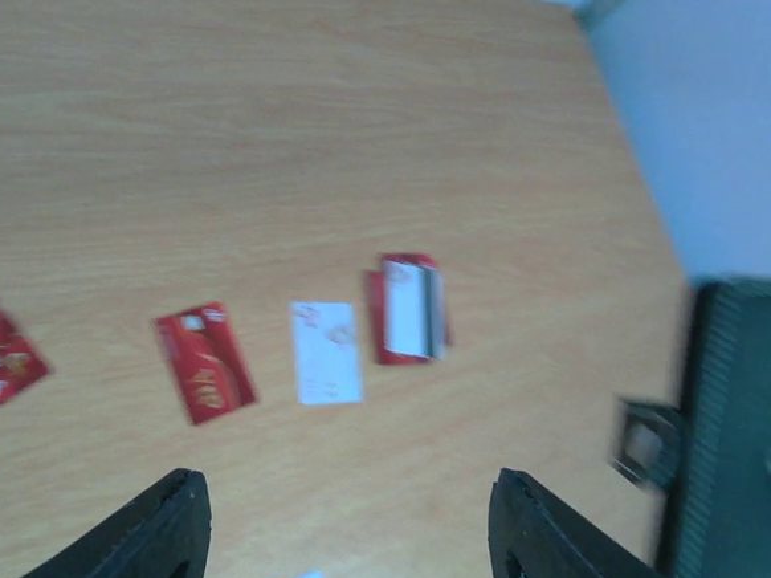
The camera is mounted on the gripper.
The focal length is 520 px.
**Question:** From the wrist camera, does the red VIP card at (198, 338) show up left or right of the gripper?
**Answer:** left

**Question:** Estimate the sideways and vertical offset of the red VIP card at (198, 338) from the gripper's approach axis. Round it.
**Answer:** left: 0.12 m and down: 0.12 m

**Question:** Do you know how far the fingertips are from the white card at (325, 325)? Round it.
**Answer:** 0.34 m

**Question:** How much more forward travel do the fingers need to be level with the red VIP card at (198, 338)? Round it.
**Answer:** 0.27 m

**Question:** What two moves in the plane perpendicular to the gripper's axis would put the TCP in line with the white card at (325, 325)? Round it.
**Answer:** left: 0.02 m and down: 0.13 m

